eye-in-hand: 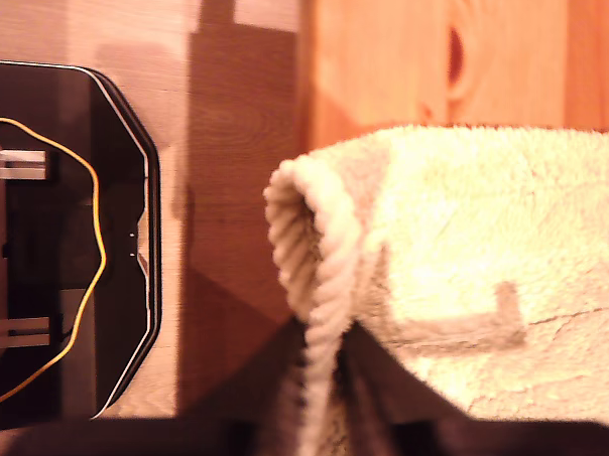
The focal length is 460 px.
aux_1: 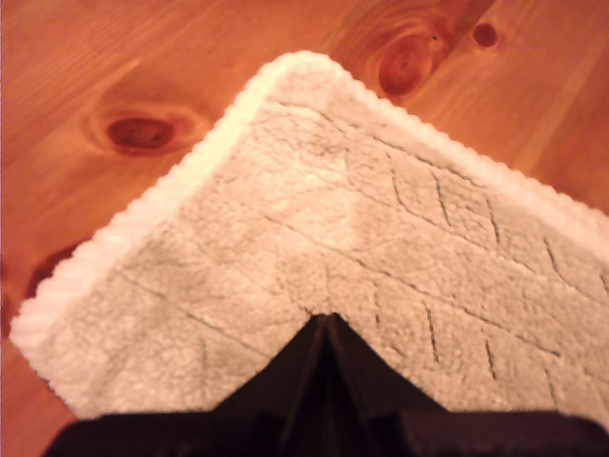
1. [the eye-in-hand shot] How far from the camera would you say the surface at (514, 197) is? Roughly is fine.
14 centimetres
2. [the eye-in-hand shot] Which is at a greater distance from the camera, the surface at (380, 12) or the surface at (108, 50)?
the surface at (108, 50)
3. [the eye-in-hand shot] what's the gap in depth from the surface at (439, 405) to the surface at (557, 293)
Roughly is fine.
7 centimetres
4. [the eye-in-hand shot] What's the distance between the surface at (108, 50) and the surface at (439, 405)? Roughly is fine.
90 centimetres
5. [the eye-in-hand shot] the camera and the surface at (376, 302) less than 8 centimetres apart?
no
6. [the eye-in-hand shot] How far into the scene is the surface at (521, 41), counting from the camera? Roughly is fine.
15 centimetres
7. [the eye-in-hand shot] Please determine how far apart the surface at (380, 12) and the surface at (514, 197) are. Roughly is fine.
7 centimetres
